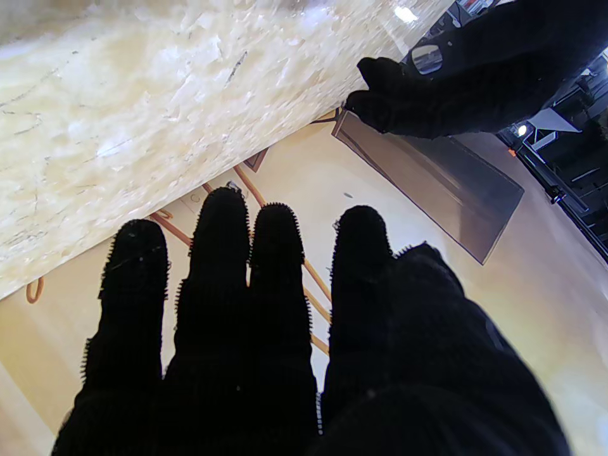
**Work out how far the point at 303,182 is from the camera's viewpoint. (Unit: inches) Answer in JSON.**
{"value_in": 24.6}

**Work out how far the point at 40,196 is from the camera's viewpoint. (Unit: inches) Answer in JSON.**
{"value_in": 9.6}

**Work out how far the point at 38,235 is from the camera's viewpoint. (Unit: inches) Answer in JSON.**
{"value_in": 11.2}

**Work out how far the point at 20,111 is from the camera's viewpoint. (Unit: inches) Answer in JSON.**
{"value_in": 6.8}

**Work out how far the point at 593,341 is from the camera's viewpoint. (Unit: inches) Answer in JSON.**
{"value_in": 29.3}

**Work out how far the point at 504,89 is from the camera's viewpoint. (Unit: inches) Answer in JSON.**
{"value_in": 8.0}

